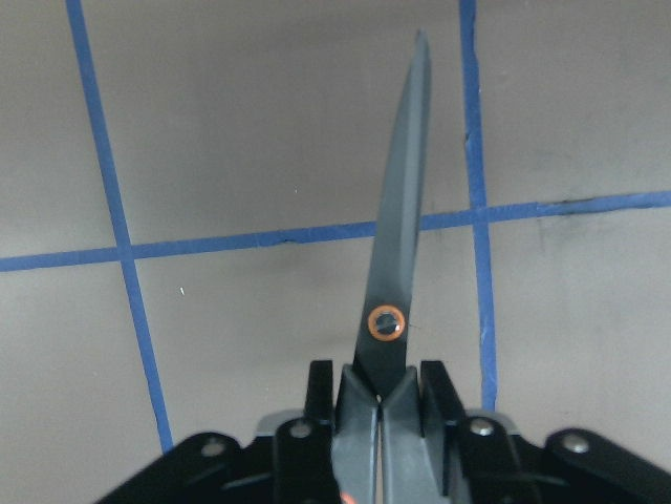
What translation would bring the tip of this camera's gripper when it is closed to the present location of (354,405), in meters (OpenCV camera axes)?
(-0.008, -0.013, -0.018)

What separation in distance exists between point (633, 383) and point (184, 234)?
0.319 meters

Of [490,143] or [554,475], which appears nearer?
[554,475]

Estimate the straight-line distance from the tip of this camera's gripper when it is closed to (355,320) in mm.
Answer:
167

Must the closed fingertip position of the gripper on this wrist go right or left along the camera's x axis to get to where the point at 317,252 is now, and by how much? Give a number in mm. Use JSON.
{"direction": "left", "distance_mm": 27}

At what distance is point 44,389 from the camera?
1.160 feet

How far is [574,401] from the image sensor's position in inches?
12.97

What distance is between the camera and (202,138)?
31.2 centimetres

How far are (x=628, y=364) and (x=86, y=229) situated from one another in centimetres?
38.1

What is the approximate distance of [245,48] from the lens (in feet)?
0.987

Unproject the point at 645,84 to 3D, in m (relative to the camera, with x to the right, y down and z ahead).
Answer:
(0.186, -0.101, 0.294)

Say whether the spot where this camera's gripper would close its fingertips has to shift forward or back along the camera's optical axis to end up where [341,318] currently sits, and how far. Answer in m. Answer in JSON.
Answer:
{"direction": "forward", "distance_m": 0.167}

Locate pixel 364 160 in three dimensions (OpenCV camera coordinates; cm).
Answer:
(1.5, -5.7, 30.9)

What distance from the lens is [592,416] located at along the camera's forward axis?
33.1 centimetres

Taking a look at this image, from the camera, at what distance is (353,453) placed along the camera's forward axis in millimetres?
141

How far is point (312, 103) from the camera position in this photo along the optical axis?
304 mm

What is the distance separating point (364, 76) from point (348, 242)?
0.104 meters

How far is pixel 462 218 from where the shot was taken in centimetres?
31.1

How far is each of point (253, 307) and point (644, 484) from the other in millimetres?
263

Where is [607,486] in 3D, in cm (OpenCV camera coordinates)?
(5.2, 4.6, 9.4)

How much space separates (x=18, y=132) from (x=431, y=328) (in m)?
0.310

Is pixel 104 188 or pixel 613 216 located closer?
pixel 613 216

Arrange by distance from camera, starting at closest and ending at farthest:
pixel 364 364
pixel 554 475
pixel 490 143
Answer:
pixel 554 475
pixel 364 364
pixel 490 143

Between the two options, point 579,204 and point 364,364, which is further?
point 579,204

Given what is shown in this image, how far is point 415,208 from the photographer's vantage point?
0.479 ft

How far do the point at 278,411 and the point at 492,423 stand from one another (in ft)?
0.819

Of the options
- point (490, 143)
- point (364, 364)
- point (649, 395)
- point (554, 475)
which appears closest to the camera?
point (554, 475)
